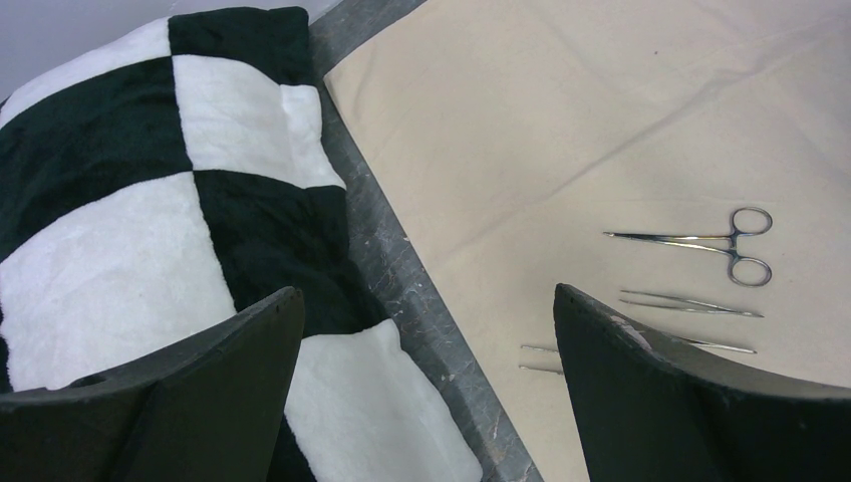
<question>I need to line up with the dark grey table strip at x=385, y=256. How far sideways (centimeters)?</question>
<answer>4.4 centimeters to the left</answer>
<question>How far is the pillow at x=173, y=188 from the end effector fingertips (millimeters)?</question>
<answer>252 millimeters</answer>
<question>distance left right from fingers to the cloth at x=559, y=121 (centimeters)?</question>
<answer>12.9 centimeters to the right</answer>
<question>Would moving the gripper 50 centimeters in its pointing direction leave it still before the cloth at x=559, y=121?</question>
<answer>no</answer>
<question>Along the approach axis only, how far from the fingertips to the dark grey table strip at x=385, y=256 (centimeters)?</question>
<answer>19.1 centimeters</answer>
